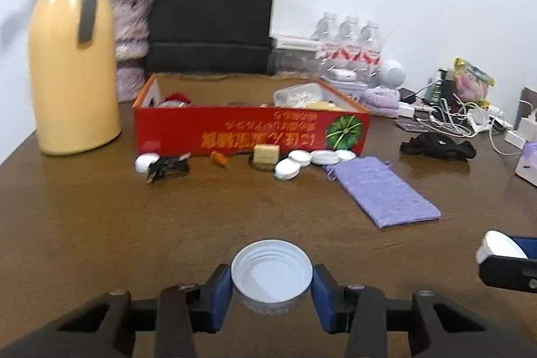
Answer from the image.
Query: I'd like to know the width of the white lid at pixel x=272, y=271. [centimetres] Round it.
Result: Approx. 3 cm.
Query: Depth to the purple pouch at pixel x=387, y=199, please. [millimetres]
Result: Approx. 364 mm.
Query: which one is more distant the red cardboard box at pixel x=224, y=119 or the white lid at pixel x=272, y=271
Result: The red cardboard box.
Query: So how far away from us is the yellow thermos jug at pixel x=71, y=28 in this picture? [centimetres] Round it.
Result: Approx. 30 cm.
